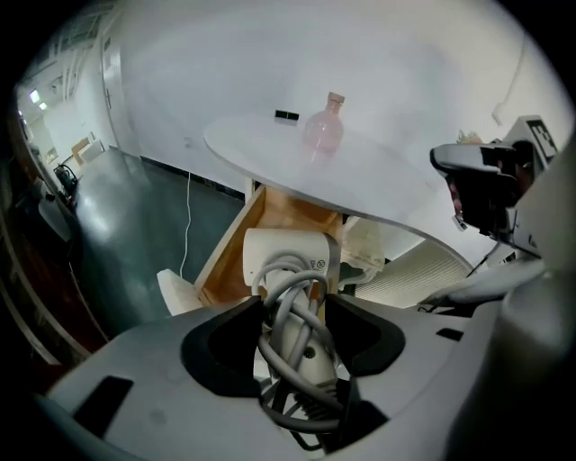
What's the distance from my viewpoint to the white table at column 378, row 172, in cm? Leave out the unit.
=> 24.5
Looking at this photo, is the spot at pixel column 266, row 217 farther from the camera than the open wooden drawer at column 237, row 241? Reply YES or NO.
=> YES
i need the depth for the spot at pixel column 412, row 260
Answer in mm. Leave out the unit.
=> 512
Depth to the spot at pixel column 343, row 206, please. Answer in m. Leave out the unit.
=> 0.137
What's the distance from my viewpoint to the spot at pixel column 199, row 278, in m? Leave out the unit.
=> 0.168
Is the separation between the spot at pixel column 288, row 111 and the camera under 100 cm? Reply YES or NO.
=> YES
